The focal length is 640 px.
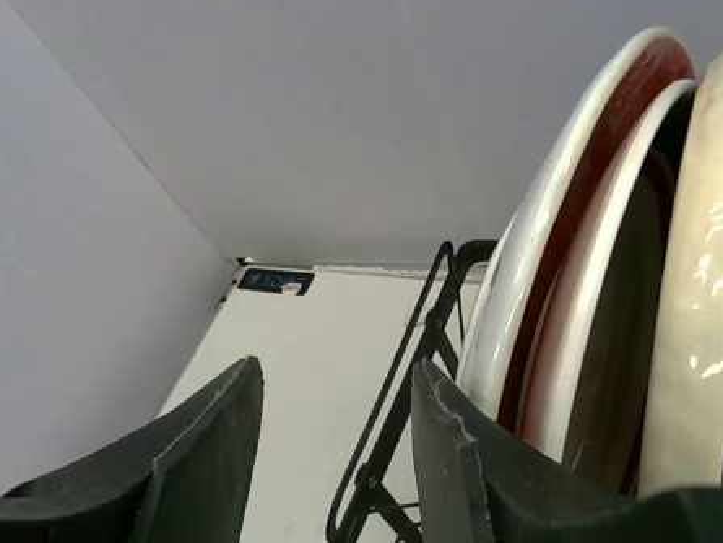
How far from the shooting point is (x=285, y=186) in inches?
27.72

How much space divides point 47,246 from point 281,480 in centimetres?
34.3

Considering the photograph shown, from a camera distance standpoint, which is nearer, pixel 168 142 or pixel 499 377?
pixel 499 377

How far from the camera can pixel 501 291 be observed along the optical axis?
0.142 m

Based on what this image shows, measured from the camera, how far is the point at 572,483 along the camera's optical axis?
0.078 metres

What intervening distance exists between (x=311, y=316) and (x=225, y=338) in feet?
0.380

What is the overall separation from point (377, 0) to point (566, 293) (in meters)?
0.408

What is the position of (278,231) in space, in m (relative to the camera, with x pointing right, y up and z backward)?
(-0.100, 0.048, -0.777)

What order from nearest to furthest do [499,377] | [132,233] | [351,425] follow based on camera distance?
[499,377] < [351,425] < [132,233]

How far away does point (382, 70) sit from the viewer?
1.760 ft

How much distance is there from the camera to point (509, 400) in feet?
0.448

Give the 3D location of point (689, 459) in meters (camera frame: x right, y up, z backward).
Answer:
(0.064, -0.036, -0.121)

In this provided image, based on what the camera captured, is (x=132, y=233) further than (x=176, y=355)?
No

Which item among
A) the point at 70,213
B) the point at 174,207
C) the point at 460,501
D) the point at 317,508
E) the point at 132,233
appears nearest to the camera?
the point at 460,501

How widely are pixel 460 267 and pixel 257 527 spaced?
1.181ft

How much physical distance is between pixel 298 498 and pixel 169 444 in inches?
20.69

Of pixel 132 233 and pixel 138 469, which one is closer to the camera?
pixel 138 469

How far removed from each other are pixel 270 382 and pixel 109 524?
0.639 m

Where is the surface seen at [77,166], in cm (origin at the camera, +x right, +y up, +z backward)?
(-30.4, 11.2, -68.5)

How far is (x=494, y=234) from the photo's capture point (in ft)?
2.140

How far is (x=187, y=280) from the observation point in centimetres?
82.3

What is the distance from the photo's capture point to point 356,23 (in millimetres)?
509

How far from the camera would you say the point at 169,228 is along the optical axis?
793 mm
